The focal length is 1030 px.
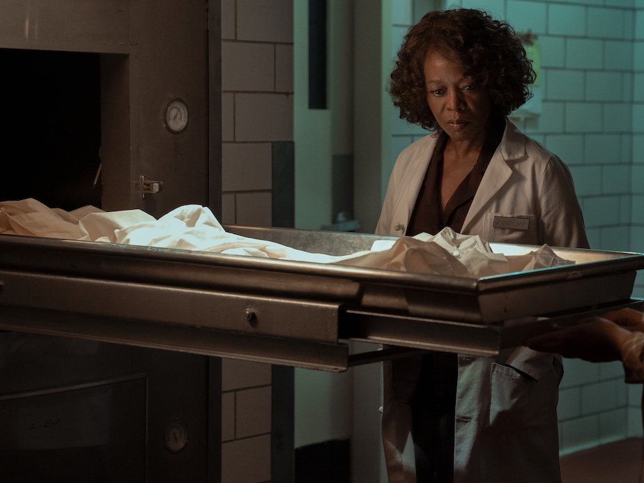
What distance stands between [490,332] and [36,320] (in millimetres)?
987

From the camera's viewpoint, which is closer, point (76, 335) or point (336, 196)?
point (76, 335)

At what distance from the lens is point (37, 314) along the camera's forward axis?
6.96 feet

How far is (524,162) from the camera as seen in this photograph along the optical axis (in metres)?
2.61

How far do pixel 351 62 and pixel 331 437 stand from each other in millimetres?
1607

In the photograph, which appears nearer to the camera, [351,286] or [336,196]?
[351,286]

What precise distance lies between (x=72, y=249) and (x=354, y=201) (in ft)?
8.38

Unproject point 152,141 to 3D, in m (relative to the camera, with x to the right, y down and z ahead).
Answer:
(-0.45, -0.26, 2.76)

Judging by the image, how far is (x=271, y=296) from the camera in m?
1.78

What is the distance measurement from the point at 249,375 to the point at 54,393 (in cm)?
70

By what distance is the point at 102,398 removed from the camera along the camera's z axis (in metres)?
2.77

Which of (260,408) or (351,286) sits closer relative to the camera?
(351,286)

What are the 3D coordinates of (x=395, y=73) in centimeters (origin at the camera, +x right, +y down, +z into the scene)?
(21, -48, 294)

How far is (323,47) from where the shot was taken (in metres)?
4.34

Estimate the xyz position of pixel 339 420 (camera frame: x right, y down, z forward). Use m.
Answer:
(0.08, 0.77, 4.44)

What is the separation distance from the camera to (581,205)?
5226 mm

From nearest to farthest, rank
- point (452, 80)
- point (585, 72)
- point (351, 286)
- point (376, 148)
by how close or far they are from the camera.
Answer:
point (351, 286) < point (452, 80) < point (376, 148) < point (585, 72)

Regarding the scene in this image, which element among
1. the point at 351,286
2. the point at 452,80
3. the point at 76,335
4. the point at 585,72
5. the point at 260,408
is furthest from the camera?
the point at 585,72

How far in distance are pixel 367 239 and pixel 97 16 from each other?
916 millimetres

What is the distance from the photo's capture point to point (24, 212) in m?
2.39

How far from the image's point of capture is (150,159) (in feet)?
9.07

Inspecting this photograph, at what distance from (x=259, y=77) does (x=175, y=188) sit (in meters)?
0.50

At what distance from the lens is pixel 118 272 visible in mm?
1972
